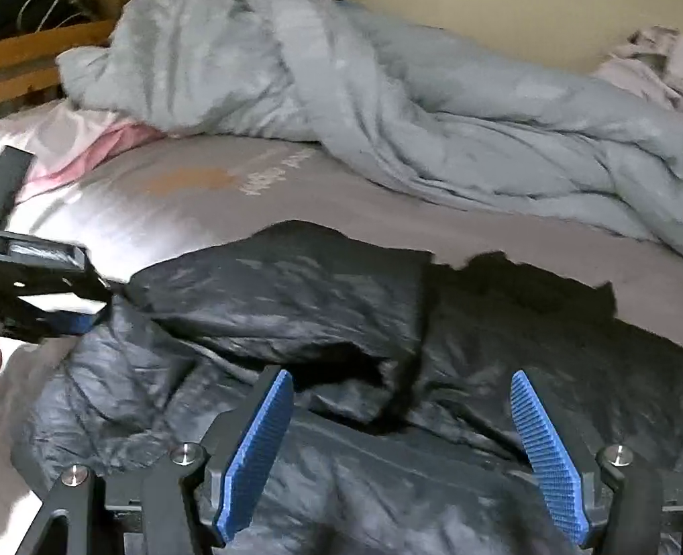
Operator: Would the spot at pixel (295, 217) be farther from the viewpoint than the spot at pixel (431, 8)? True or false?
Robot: False.
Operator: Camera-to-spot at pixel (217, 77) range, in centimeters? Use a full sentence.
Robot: The camera sees the spot at pixel (217, 77) at a depth of 67.8 centimetres.
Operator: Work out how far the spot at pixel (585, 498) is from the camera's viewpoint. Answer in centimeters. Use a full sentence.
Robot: The camera is separated from the spot at pixel (585, 498) by 6.1 centimetres.
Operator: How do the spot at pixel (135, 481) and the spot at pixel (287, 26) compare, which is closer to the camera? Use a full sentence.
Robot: In the comparison between the spot at pixel (135, 481) and the spot at pixel (287, 26), the closer to the camera is the spot at pixel (135, 481).
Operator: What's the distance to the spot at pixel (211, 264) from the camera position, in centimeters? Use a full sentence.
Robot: The spot at pixel (211, 264) lies at roughly 29.4 centimetres from the camera.
